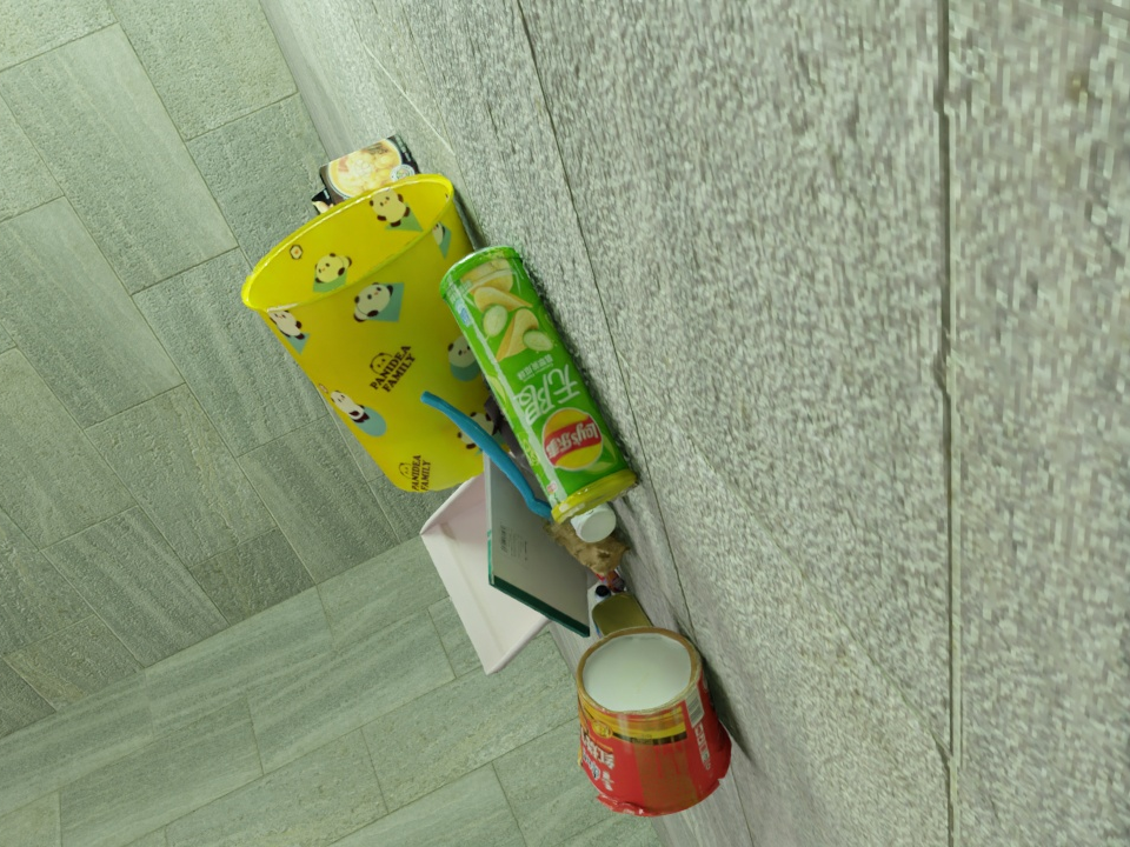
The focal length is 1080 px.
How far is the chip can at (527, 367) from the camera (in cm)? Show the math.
Opposite edges: (468, 256), (599, 506)
True span across the view ≈ 22.1 cm
Span in the image = √((599 − 468)² + (506 − 256)²) = 282 px
Depth = focal length × true span / span in the image = 1080 × 22.1 / 282 = 84.6 cm
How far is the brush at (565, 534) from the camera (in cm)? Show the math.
Opposite edges: (421, 399), (620, 562)
True span across the view ≈ 24.0 cm
Span in the image = √((620 − 421)² + (562 − 399)²) = 257 px
Depth = focal length × true span / span in the image = 1080 × 24.0 / 257 = 100.9 cm
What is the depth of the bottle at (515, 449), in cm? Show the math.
Opposite edges: (485, 405), (618, 527)
True span across the view ≈ 16.4 cm
Span in the image = √((618 − 485)² + (527 − 405)²) = 180 px
Depth = focal length × true span / span in the image = 1080 × 16.4 / 180 = 98.4 cm
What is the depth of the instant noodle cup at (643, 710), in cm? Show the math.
Opposite edges: (653, 626), (653, 817)
True span across the view ≈ 16.7 cm
Span in the image = 817 − 626 = 191 px
Depth = focal length × true span / span in the image = 1080 × 16.7 / 191 = 94.4 cm
